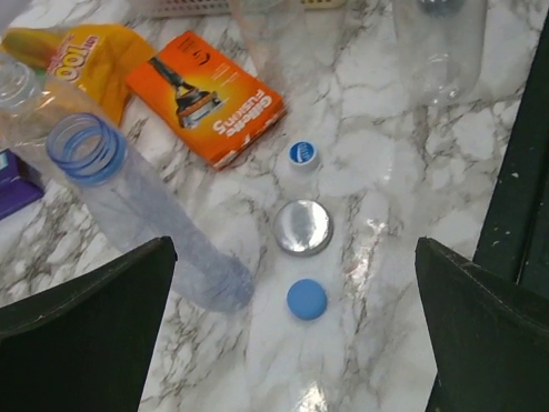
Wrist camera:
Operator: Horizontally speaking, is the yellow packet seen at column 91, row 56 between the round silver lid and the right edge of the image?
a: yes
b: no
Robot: b: no
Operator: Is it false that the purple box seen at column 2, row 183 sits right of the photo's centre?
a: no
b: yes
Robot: b: yes
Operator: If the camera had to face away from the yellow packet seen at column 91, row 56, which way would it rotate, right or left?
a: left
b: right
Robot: b: right
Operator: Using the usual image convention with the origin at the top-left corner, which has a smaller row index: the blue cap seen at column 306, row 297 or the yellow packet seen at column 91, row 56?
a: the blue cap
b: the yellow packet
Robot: b: the yellow packet
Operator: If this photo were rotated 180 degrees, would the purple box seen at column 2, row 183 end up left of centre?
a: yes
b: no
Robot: b: no
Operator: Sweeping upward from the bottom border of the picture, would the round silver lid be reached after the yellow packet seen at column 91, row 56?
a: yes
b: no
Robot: b: no
